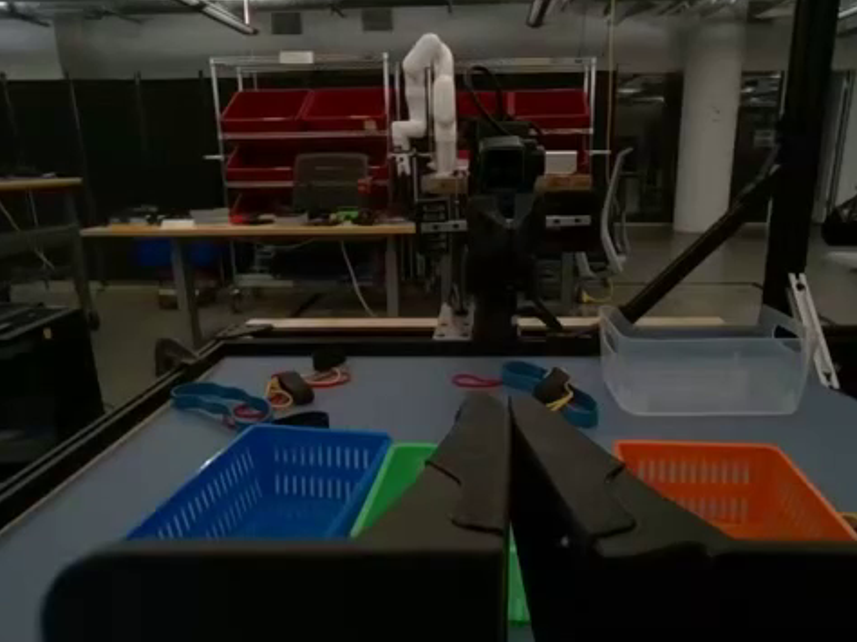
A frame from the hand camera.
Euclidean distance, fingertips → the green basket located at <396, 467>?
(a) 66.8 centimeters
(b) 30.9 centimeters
b
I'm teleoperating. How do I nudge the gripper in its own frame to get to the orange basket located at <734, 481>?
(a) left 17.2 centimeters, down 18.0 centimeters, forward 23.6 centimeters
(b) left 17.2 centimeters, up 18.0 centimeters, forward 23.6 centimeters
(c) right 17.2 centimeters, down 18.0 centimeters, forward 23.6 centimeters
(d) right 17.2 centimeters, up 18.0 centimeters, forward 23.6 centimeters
c
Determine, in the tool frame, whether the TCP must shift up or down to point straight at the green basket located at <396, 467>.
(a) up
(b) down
b
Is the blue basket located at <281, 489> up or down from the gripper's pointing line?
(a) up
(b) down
b
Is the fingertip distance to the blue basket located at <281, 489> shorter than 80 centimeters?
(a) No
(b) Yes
b
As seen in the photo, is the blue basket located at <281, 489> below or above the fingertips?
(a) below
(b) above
a
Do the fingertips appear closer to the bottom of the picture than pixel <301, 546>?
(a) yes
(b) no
b
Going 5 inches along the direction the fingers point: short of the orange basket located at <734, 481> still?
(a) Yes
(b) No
a
